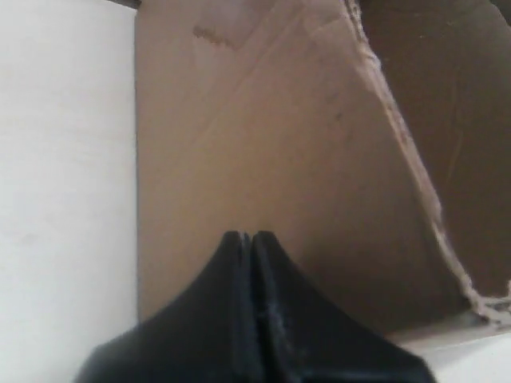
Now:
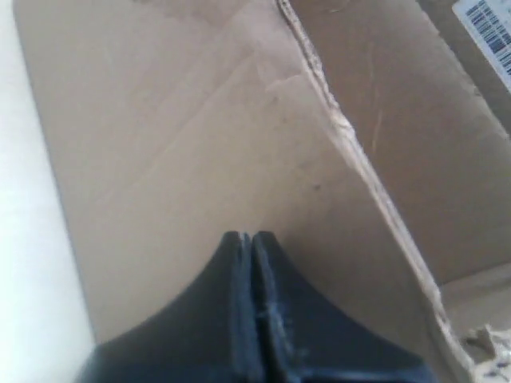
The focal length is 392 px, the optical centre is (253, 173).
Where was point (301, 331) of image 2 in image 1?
on the gripper
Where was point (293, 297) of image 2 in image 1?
on the gripper
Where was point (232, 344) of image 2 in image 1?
on the gripper
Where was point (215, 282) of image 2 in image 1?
on the gripper
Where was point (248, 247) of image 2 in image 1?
on the gripper
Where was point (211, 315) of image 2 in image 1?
on the gripper
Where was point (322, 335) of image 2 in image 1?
on the gripper
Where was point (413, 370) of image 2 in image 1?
on the gripper
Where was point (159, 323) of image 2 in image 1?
on the gripper
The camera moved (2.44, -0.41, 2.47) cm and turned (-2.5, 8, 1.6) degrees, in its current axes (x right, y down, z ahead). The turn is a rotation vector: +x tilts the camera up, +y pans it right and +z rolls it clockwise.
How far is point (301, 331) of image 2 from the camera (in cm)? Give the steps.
Match in image 1: it moves with the camera, so can't triangulate
Depth ≈ 6.6 cm
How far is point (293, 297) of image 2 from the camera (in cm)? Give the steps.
Match in image 1: it moves with the camera, so can't triangulate
Depth ≈ 8.0 cm
